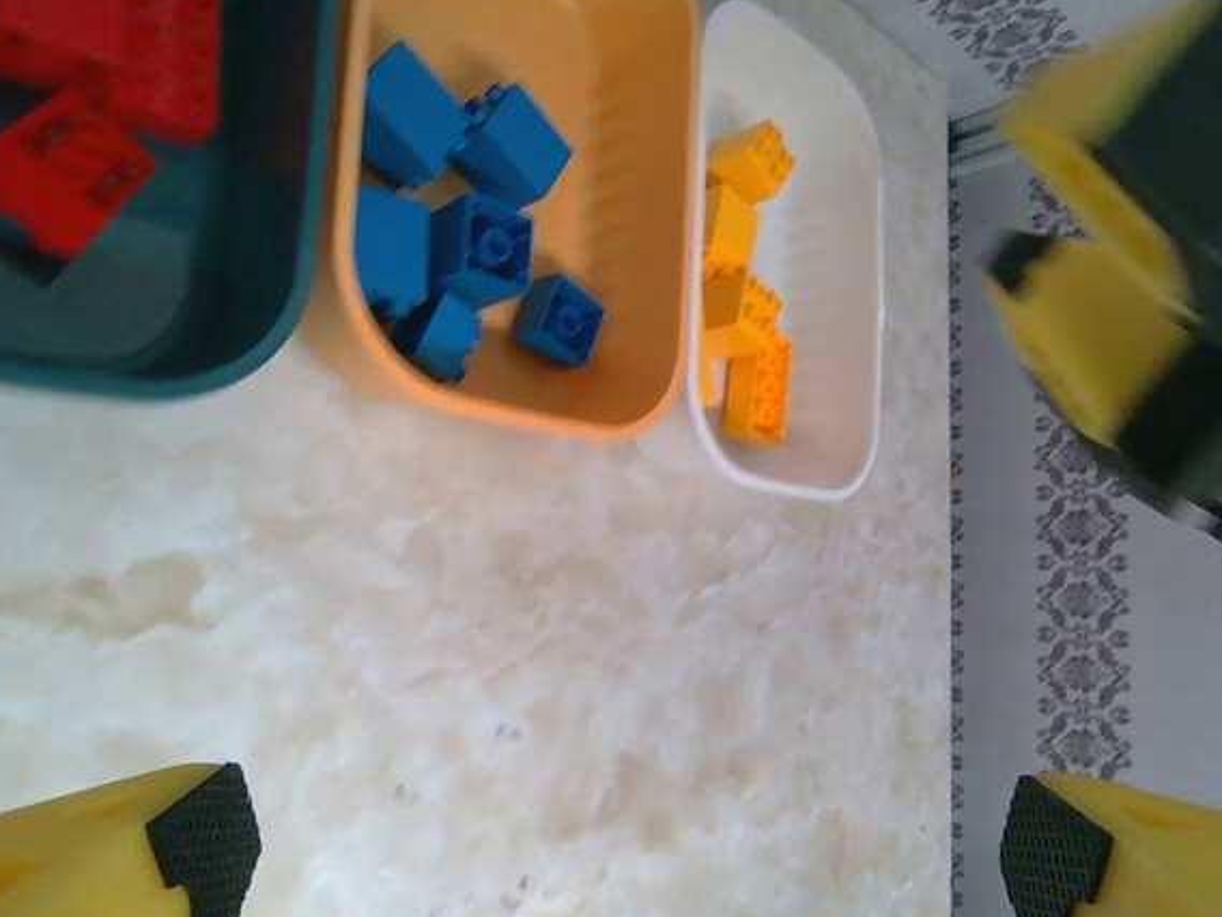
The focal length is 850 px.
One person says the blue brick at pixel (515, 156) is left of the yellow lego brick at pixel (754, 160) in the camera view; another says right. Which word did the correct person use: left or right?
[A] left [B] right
[A]
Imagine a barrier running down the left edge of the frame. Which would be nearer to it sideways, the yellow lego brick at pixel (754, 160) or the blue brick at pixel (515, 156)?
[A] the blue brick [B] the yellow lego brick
[A]
